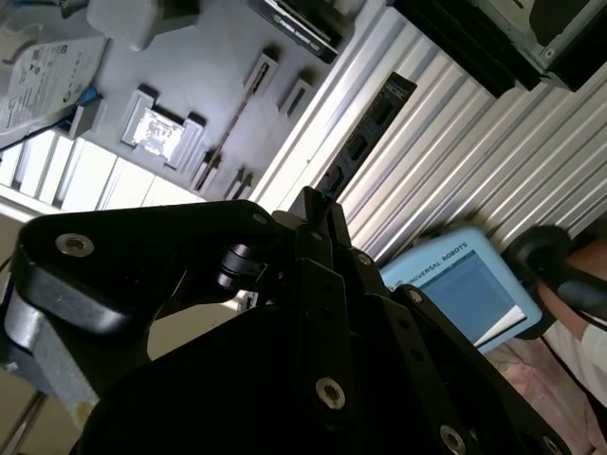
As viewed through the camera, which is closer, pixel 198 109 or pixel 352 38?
pixel 352 38

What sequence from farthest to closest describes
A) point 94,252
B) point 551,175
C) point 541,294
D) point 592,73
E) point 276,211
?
1. point 541,294
2. point 551,175
3. point 592,73
4. point 276,211
5. point 94,252

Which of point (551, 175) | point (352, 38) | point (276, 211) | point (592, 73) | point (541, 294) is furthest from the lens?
point (541, 294)

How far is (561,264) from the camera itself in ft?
1.398

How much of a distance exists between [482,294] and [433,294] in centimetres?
6.4

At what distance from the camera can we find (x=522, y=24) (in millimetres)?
172

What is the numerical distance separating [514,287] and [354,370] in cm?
45.9

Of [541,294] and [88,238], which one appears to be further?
[541,294]

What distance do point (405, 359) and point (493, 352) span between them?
82.1 centimetres

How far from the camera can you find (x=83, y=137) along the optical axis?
351 millimetres

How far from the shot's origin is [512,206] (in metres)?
0.428

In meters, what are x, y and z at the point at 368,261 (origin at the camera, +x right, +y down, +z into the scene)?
(0.022, 0.011, 0.123)

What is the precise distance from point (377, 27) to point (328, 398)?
33.5 centimetres

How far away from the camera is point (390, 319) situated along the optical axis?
0.088m

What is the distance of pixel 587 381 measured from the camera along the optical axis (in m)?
0.655

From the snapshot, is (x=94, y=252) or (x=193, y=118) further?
(x=193, y=118)

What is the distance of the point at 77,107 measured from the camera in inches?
11.95

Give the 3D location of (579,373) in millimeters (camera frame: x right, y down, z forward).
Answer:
(503, 268, 675)

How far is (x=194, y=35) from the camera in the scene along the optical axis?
1.023ft

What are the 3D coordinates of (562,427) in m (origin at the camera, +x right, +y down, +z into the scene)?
(0.471, 0.363, 0.673)

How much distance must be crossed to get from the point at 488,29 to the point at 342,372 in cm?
19.6

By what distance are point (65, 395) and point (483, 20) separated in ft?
0.732

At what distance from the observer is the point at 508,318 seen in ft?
1.588
